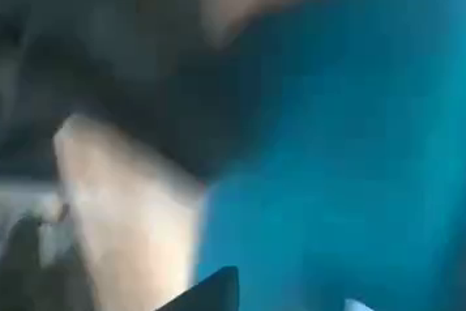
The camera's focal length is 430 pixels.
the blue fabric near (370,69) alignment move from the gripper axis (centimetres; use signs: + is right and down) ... 1.2, -5.1
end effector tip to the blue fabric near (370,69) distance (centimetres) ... 5.7
